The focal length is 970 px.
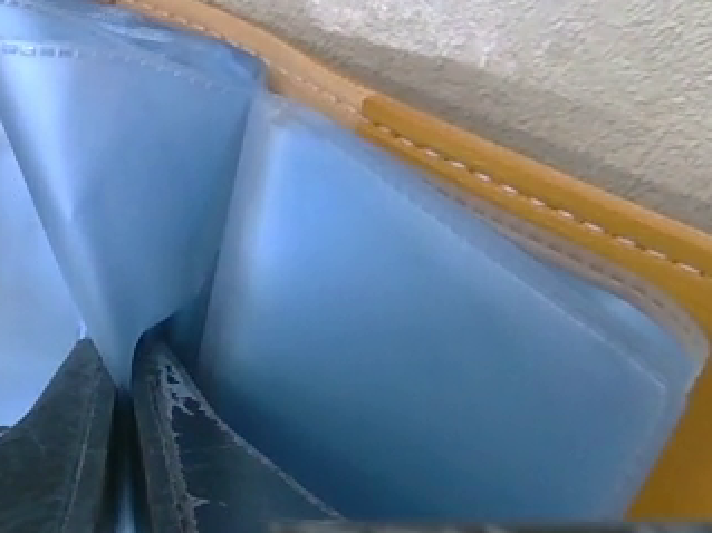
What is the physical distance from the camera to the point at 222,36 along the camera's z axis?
0.411ft

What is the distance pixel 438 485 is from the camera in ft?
0.393

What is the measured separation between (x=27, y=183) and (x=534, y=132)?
6.8 centimetres

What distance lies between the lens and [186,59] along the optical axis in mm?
121

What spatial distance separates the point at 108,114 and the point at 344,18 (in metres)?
0.033

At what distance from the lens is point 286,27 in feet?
0.406

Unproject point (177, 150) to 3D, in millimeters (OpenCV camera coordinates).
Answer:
(-23, -15, 123)

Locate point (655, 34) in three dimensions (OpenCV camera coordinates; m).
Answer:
(0.030, -0.024, 0.108)

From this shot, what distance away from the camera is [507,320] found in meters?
0.111

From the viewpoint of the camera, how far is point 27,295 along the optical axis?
14.1cm

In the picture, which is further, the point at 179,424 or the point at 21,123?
the point at 21,123

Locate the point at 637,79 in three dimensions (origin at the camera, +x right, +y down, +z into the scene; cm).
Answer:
(2.9, -2.0, 11.0)

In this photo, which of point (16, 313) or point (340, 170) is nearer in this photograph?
point (340, 170)

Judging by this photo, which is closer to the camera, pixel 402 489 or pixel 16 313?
pixel 402 489

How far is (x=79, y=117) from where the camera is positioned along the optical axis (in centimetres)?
12.5

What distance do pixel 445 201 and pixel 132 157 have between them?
0.041 meters

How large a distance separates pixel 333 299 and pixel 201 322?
0.021m

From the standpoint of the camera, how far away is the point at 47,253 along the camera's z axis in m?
0.138

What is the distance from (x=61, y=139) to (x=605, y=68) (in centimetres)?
6.8

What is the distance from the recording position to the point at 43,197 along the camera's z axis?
5.10 inches

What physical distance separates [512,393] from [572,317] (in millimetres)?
11
